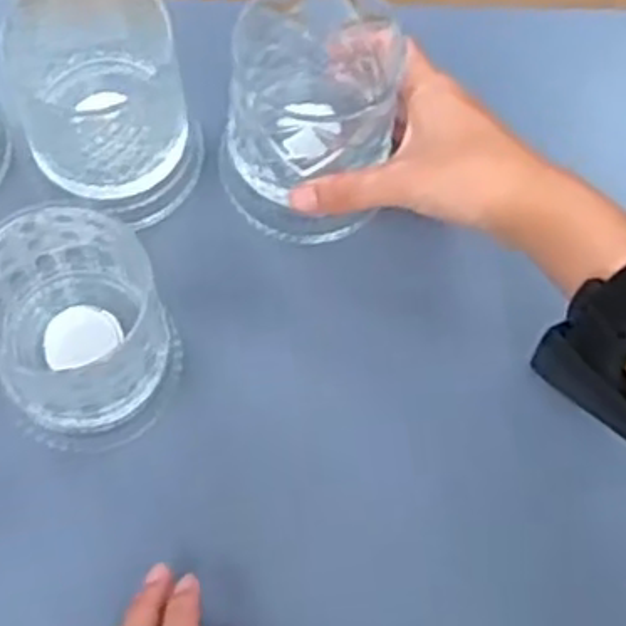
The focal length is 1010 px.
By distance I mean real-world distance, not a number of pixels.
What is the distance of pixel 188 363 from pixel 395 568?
139 millimetres

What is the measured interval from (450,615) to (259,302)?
0.175m

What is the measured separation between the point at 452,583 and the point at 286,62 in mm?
259

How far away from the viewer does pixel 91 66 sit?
496mm

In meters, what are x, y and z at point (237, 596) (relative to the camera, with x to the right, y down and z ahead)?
(-0.034, 0.130, 0.458)

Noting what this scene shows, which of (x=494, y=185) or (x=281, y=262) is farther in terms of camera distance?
(x=281, y=262)

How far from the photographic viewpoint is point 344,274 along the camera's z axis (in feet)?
1.664

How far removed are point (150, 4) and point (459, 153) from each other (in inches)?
5.80

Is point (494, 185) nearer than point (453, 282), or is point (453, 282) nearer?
point (494, 185)

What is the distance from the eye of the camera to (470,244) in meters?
0.502

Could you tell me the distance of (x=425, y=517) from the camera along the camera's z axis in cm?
47.2

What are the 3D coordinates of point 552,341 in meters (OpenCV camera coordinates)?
(0.108, 0.013, 0.466)

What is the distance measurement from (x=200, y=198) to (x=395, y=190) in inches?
4.80

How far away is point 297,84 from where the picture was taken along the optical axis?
1.655ft

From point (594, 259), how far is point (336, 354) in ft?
0.437

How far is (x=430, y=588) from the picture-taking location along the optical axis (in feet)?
1.525

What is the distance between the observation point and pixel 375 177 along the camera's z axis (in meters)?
0.452

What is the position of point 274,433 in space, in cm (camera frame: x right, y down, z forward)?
(-1.8, 5.8, 48.4)

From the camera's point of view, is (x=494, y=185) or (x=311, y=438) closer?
(x=494, y=185)

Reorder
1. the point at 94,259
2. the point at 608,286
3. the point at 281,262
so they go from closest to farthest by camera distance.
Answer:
the point at 608,286
the point at 94,259
the point at 281,262

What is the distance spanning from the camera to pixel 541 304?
49.2 cm

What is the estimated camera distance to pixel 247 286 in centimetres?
51.1

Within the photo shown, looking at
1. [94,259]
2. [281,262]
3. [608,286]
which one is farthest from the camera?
[281,262]
